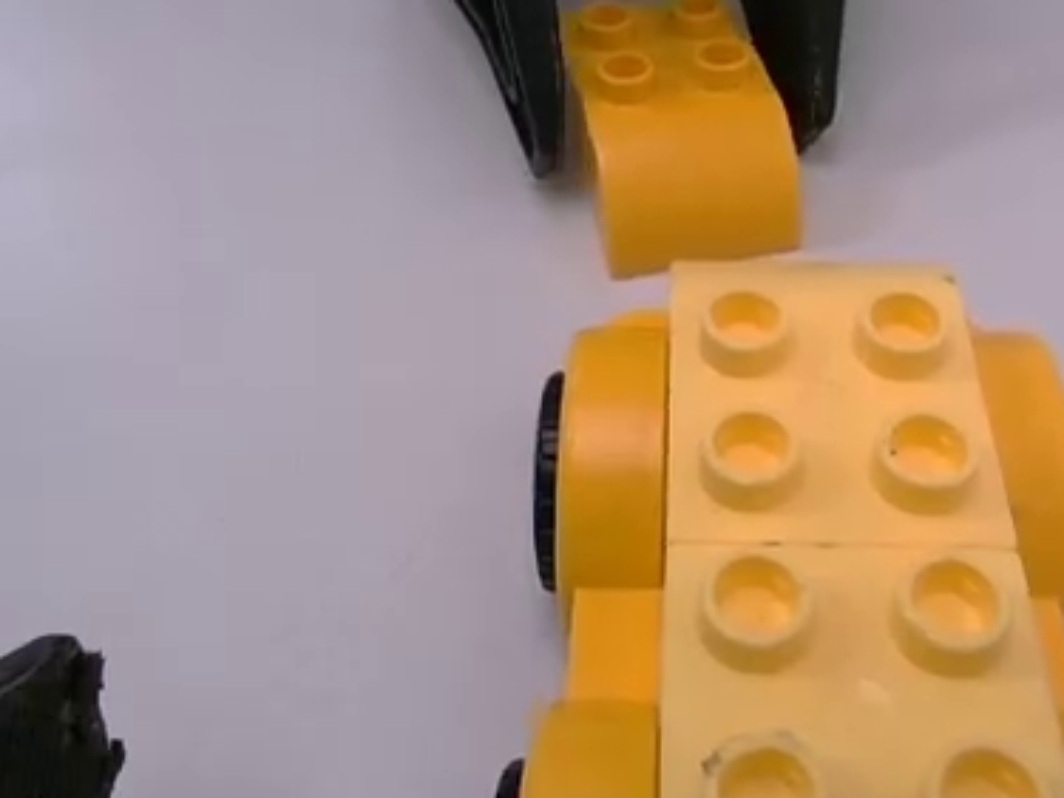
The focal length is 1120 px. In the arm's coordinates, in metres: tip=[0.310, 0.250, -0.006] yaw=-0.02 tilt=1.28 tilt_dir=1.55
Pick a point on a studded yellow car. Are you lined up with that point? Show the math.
Studded yellow car: pixel (846, 714)
Spot straight below the gripper: (644, 694)
Error right in the image: about 0.016 m
Error up in the image: about -0.005 m
Image right, in the arm's axes = (cos(yaw), sin(yaw)) = (cos(-0.02), sin(-0.02)) = (1.000, -0.020)
Image up, in the arm's axes = (-sin(yaw), cos(yaw)) = (0.020, 1.000)
Move = error right * image right + error up * image up = 0.016 * (1.000, -0.020) + (-0.005) * (0.020, 1.000) = (0.016, -0.005) m
Target = tip + move = (0.310, 0.250) + (0.016, -0.005) = (0.326, 0.245) m
Length of the move = sqrt(0.016^2 + (-0.005)^2) = 0.017 m
Lined up (within 0.02 m)? 0.017 < 0.02, so yes
